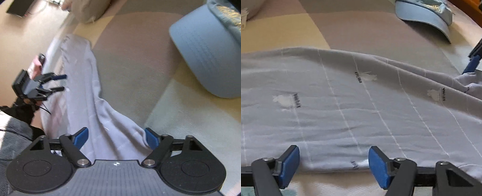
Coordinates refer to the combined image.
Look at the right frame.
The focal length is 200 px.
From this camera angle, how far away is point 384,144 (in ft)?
0.651

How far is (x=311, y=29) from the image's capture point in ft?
0.966

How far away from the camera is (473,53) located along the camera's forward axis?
1.172ft

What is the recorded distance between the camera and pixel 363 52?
0.948 feet

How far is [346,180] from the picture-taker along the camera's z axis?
0.164 metres

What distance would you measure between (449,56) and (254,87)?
0.363 meters

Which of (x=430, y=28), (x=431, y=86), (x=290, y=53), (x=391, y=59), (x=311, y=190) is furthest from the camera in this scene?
(x=430, y=28)

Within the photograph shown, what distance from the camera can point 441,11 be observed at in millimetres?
443

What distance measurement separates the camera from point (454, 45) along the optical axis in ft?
1.418

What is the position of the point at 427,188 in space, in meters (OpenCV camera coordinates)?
(0.068, 0.088, 0.175)

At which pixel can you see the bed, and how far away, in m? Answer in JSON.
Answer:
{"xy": [288, 25], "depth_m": 0.287}

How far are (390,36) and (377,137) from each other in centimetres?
21.5

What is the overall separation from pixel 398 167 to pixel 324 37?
23.8 centimetres

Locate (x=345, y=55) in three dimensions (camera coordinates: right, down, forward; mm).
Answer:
(-21, -57, 261)

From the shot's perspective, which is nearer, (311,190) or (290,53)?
(311,190)

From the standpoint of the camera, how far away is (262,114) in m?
0.180

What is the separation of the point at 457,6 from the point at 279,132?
0.923 m

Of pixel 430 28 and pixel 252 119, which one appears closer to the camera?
pixel 252 119
